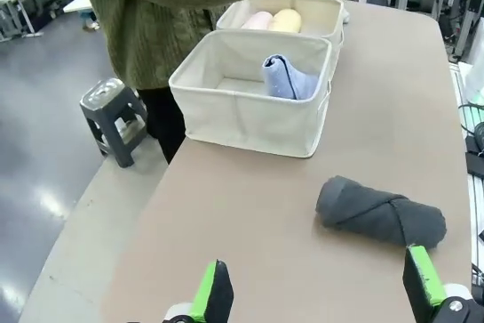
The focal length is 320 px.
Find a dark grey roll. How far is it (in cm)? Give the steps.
Pixel: (382, 213)
Edge pixels: (375, 239), (389, 192)
Size in the image = sqrt((389 - 375)**2 + (239 - 192)**2) = 49 px
True size ~ 7.6 cm
Distance = focal length * true size / size in the image = 320 * 7.6 / 49 = 49.6 cm
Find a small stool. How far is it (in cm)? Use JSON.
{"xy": [111, 113], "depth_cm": 154.3}
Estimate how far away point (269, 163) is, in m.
0.620
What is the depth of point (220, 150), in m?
0.641
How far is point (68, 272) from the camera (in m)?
1.348
